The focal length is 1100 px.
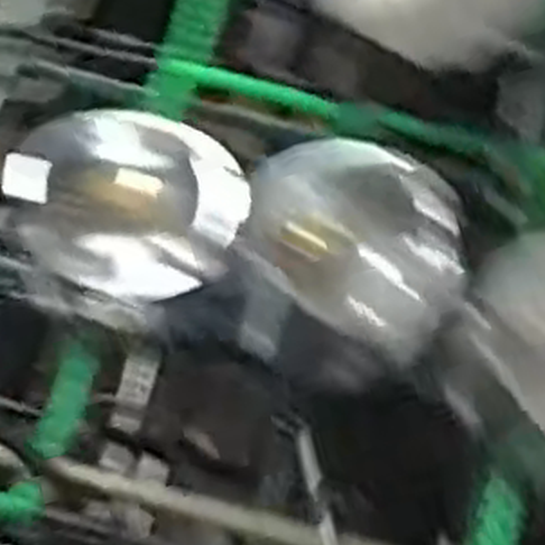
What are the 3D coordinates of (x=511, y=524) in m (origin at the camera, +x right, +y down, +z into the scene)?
(0.138, 0.145, 0.651)

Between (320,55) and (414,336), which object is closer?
(414,336)

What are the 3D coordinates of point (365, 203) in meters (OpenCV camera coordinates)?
(0.054, -0.041, 0.638)

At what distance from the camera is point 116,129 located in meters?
0.624

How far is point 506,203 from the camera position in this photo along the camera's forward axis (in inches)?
29.83

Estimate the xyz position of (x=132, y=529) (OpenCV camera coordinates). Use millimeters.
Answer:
(-89, 163, 701)

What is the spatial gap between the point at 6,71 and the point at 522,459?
43.9 cm

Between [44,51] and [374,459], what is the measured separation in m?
0.372

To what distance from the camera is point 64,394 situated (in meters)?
0.655

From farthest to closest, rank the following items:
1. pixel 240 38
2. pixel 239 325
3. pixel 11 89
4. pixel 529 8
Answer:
pixel 240 38, pixel 11 89, pixel 239 325, pixel 529 8

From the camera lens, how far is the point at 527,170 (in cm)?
75.0

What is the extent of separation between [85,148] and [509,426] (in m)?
0.285

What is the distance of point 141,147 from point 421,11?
6.87 inches

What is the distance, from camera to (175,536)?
0.704m

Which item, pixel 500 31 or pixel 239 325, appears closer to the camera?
pixel 500 31

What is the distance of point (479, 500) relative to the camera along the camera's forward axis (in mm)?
651

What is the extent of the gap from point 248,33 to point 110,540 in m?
0.412

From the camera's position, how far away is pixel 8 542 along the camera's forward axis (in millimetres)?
690

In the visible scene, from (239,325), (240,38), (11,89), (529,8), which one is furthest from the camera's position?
(240,38)

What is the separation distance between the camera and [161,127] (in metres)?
0.633

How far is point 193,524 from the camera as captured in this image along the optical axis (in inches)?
28.14

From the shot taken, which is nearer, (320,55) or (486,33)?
(486,33)

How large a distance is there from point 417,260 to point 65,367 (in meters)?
0.219
